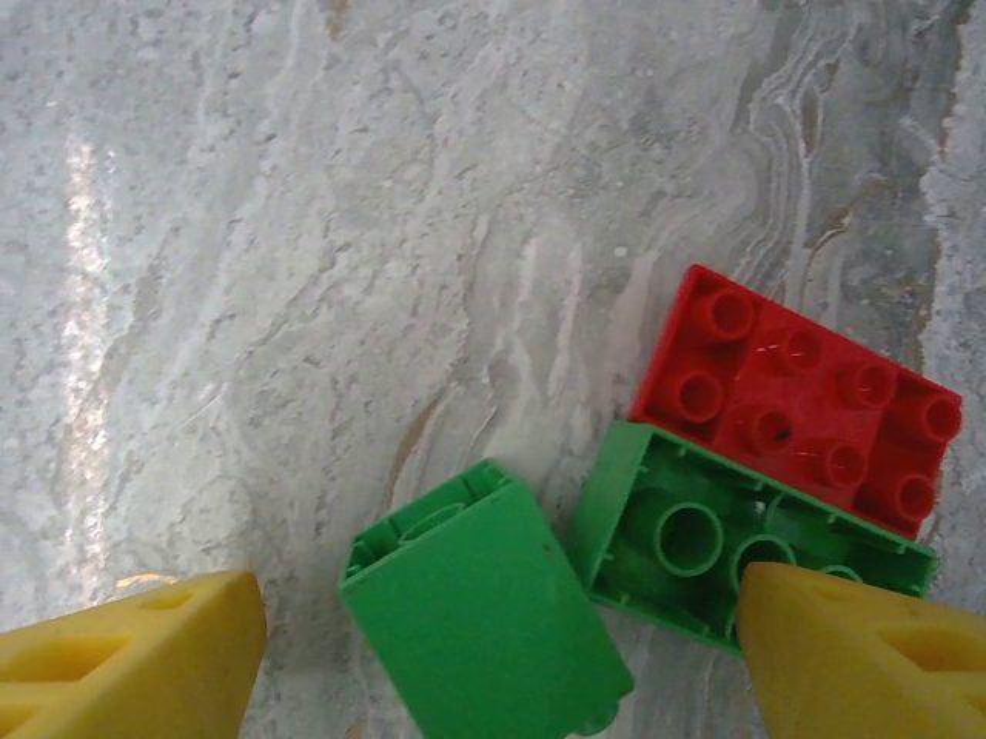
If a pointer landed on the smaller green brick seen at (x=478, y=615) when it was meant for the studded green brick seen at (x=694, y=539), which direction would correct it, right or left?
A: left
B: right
B
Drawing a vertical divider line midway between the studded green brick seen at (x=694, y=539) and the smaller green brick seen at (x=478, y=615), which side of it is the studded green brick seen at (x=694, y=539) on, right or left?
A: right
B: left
A
